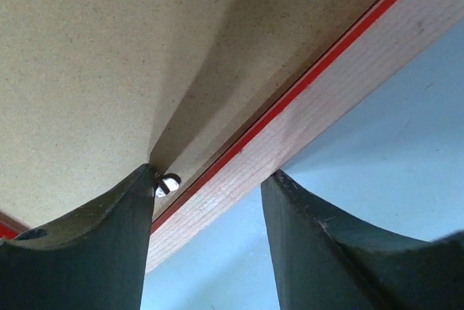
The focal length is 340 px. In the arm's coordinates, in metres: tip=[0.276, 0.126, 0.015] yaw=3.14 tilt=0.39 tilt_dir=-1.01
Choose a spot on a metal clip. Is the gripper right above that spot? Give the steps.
Metal clip: pixel (168, 184)
Spot straight below the gripper: (207, 170)
Gap right in the picture ≈ -0.017 m
Gap up in the picture ≈ -0.007 m
Picture right, in the arm's axes = (cos(yaw), sin(yaw)) = (cos(3.14), sin(3.14)) = (-1.000, 0.002)
Picture up, in the arm's axes = (-sin(yaw), cos(yaw)) = (-0.002, -1.000)
Move = gap right × picture right + gap up × picture up = -0.017 × (-1.000, 0.002) + (-0.007) × (-0.002, -1.000) = (0.017, 0.007) m
Goal = tip + move = (0.276, 0.126) + (0.017, 0.007) = (0.293, 0.133) m
Distance to move = √(0.017² + 0.007²) = 0.018 m
Lined up (within 0.02 m)? 0.018 < 0.02, so yes
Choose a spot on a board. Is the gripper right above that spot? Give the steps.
Board: pixel (55, 45)
Spot straight below the gripper: (207, 170)
Gap right in the picture ≈ -0.056 m
Gap up in the picture ≈ 0.055 m
Picture right, in the arm's axes = (cos(yaw), sin(yaw)) = (cos(3.14), sin(3.14)) = (-1.000, 0.002)
Picture up, in the arm's axes = (-sin(yaw), cos(yaw)) = (-0.002, -1.000)
Move = gap right × picture right + gap up × picture up = -0.056 × (-1.000, 0.002) + 0.055 × (-0.002, -1.000) = (0.056, -0.055) m
Goal = tip + move = (0.276, 0.126) + (0.056, -0.055) = (0.332, 0.071) m
Distance to move = √(0.056² + (-0.055)²) = 0.078 m
Lined up (within 0.02 m)? 0.078 ≥ 0.02, so no
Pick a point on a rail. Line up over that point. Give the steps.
Rail: pixel (360, 51)
Spot straight below the gripper: (207, 170)
Gap right in the picture ≈ 0.048 m
Gap up in the picture ≈ 0.063 m
Picture right, in the arm's axes = (cos(yaw), sin(yaw)) = (cos(3.14), sin(3.14)) = (-1.000, 0.002)
Picture up, in the arm's axes = (-sin(yaw), cos(yaw)) = (-0.002, -1.000)
Move = gap right × picture right + gap up × picture up = 0.048 × (-1.000, 0.002) + 0.063 × (-0.002, -1.000) = (-0.048, -0.063) m
Goal = tip + move = (0.276, 0.126) + (-0.048, -0.063) = (0.228, 0.063) m
Distance to move = √((-0.048)² + (-0.063)²) = 0.079 m
Lined up before moving (within 0.02 m)? 0.079 ≥ 0.02, so no
